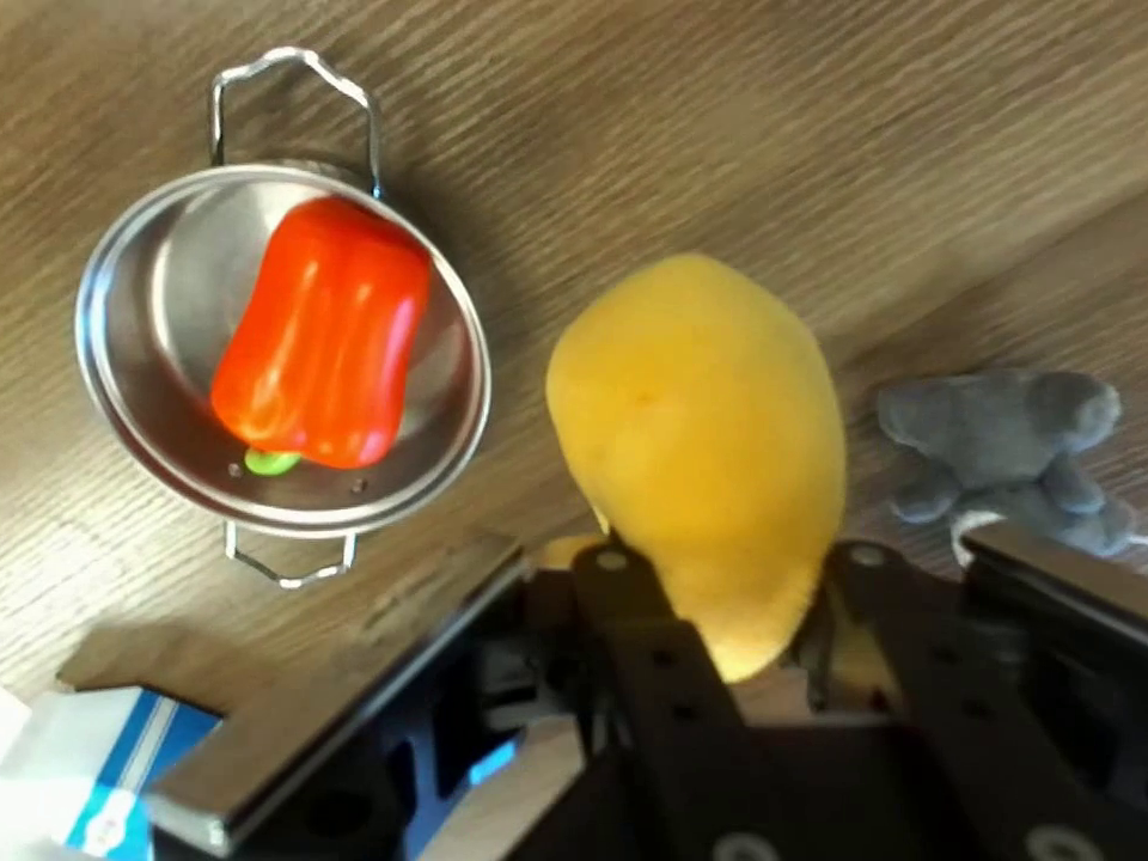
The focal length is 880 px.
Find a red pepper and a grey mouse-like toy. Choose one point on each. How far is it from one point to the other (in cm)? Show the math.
Red pepper: at (329, 335), depth ≈ 19.9 cm
Grey mouse-like toy: at (1005, 443), depth ≈ 21.4 cm
Offset across the image ≈ 16.3 cm
Depth offset = 21.4 − 19.9 = 1.5 cm
Distance = √(offset across the image² + depth offset²) = √(16.3² + 1.5²) = 16.4 cm
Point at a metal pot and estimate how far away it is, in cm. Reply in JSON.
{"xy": [287, 523], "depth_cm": 23.7}
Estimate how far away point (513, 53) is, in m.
0.200
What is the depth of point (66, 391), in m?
0.251
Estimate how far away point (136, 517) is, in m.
0.273
